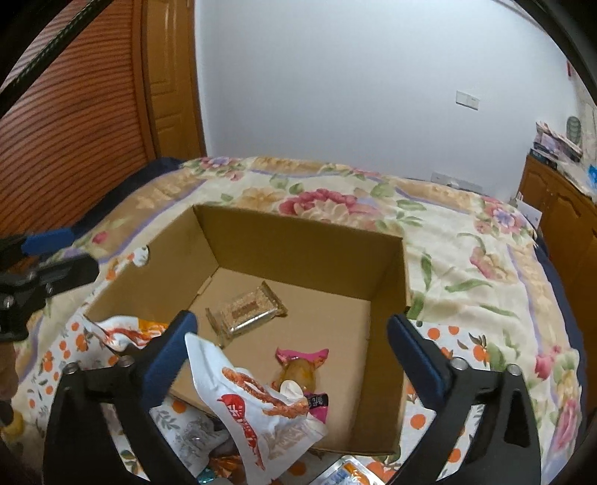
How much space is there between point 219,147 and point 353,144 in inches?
43.69

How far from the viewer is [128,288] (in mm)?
227

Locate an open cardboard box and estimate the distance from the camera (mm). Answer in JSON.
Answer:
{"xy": [388, 269], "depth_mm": 280}

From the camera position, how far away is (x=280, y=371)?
0.255m

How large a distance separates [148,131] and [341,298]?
0.904m

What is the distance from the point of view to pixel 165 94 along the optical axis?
1179 mm

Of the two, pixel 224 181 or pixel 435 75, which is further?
pixel 435 75

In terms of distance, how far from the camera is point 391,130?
128.5cm

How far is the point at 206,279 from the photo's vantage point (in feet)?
1.205

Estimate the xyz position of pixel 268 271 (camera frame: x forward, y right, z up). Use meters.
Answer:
(0.365, -0.037, -0.039)

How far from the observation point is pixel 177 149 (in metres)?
1.491

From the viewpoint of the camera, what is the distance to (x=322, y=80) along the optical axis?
1213 millimetres

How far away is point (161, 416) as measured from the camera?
19.2 centimetres

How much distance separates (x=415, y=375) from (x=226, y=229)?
315mm

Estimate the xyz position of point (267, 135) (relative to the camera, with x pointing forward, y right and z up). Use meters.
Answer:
(1.591, -0.186, 0.848)

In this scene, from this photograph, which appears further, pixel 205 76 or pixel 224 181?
pixel 205 76

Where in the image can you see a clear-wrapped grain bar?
(246, 308)

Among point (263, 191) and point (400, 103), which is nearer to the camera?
point (263, 191)

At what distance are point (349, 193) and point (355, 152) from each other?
96.0 centimetres

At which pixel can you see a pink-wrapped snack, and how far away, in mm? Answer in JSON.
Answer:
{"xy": [300, 369], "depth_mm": 227}
